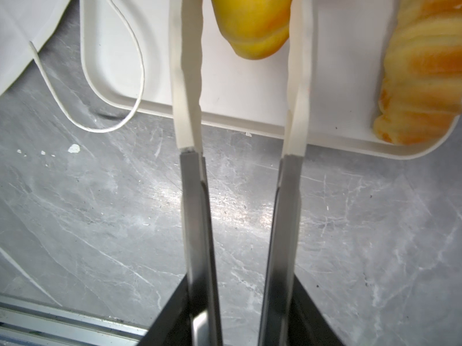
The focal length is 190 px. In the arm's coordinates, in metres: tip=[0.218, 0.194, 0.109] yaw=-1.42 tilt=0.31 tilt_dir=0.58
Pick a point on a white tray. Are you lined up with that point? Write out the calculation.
White tray: at (242, 101)
Where the gripper would land: (248, 202)
Offset right in the picture ≈ -0.007 m
Offset up in the picture ≈ 0.088 m
Picture right, in the arm's axes = (cos(yaw), sin(yaw)) = (cos(-1.42), sin(-1.42)) = (0.150, -0.989)
Picture up, in the arm's axes = (-sin(yaw), cos(yaw)) = (0.989, 0.150)
Move = offset right × picture right + offset up × picture up = -0.007 × (0.150, -0.989) + 0.088 × (0.989, 0.150) = (0.086, 0.020) m
Target = tip + move = (0.218, 0.194) + (0.086, 0.020) = (0.304, 0.214) m
Distance to move = √(0.086² + 0.020²) = 0.088 m
Lined up (within 0.02 m)? 0.088 ≥ 0.02, so no
